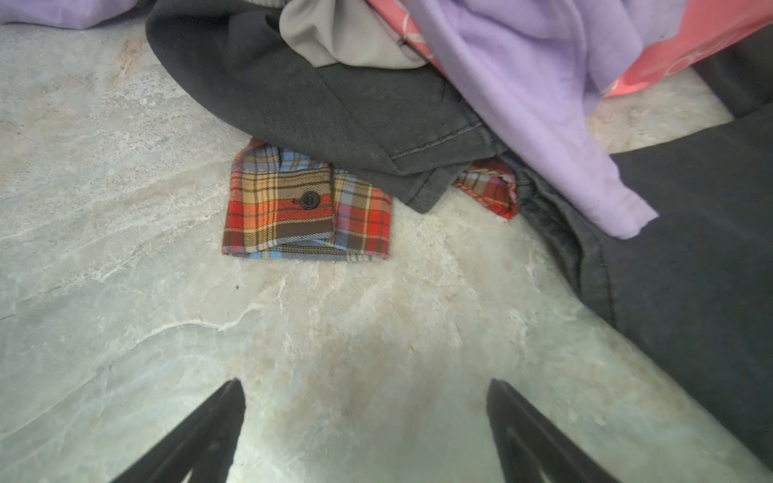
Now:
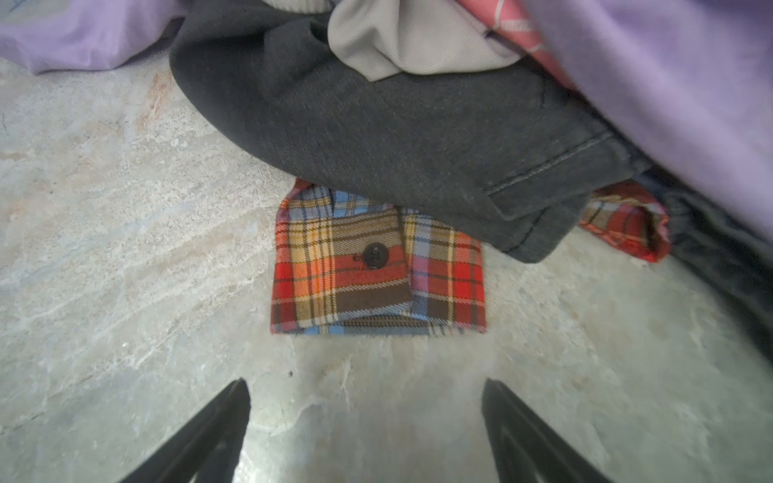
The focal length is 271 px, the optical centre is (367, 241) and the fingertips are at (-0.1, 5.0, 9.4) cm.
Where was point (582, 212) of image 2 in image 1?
[456, 176]
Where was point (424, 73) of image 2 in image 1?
[353, 65]
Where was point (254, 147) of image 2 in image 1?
[215, 107]
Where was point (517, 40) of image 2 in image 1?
[419, 49]
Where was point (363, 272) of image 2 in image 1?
[299, 211]
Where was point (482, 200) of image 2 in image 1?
[383, 158]
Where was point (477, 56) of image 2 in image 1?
[392, 57]
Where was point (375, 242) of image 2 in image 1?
[310, 191]
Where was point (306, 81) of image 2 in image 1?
[263, 60]
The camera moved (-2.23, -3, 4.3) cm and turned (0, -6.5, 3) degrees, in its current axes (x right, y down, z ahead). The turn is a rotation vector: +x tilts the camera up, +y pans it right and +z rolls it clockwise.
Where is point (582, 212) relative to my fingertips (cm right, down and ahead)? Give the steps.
Match in image 1: (456, 176)
Lens distortion: small
Corrected for the turn = (456, 176) rotated by (0, 6.5, -3) degrees = (488, 167)
Shift in x = 488 - 582 = -94 px
Pixels from centre = 488 - 367 = 121 px
Depth = (focal length * move right - pixels from centre * move ahead) / shift = (271 * (-2.23) - 121 * 4.3) / (-94) = (-604.33 - 520.3) / (-94) = -1124.63 / (-94) = 12.0 cm
Right of the camera = (x - centre x) * depth / focal length = (582 - 367) * 12.0 / 271 = 9.5 cm
Down from the camera = (y - centre y) * depth / focal length = (212 - 241) * 12.0 / 271 = -1.3 cm
Offset = (right, down, depth) - fingertips = (9.5, -1.3, 12.0) - (-0.1, 5.0, 9.4) = (9.6, -6.3, 2.6) cm
Between the fingers? no
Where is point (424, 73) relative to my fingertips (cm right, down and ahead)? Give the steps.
Match in image 1: (353, 65)
Lens distortion: small
Corrected for the turn = (353, 65) rotated by (0, 6.5, -3) degrees = (375, 65)
Shift in x = 375 - 424 = -49 px
Pixels from centre = 375 - 367 = 8 px
Depth = (focal length * move right - pixels from centre * move ahead) / shift = (271 * (-2.23) - 8 * 4.3) / (-49) = (-604.33 - 34.4) / (-49) = -638.73 / (-49) = 13.0 cm
Right of the camera: about 2.7 cm
Down from the camera: about -7.6 cm
Offset = (right, down, depth) - fingertips = (2.7, -7.6, 13.0) - (-0.1, 5.0, 9.4) = (2.8, -12.6, 3.6) cm
Between the fingers? no
